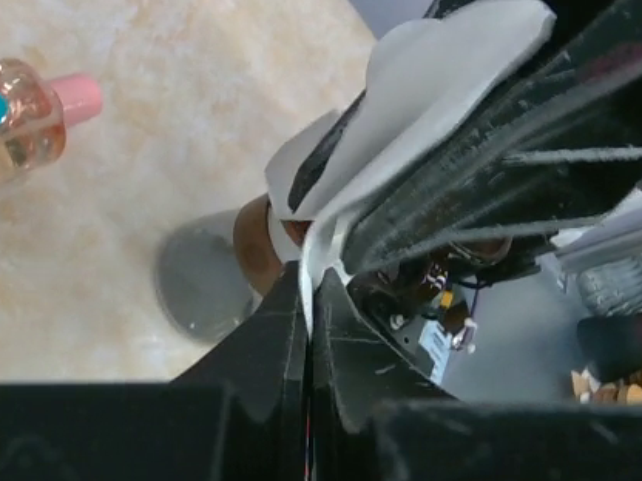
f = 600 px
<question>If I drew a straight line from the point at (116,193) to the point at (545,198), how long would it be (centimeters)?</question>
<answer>About 31 cm.</answer>
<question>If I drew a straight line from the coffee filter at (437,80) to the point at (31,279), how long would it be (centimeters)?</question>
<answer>About 29 cm.</answer>
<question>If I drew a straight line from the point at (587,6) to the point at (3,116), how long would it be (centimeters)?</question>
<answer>About 28 cm.</answer>
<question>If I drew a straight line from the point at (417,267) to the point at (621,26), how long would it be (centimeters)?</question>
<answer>About 48 cm.</answer>
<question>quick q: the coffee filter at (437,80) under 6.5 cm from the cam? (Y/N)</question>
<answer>N.</answer>
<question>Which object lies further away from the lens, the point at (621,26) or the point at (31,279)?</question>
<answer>The point at (31,279).</answer>
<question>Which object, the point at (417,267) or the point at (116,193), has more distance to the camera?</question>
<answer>The point at (417,267).</answer>
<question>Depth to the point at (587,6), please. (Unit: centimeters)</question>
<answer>About 12 cm.</answer>
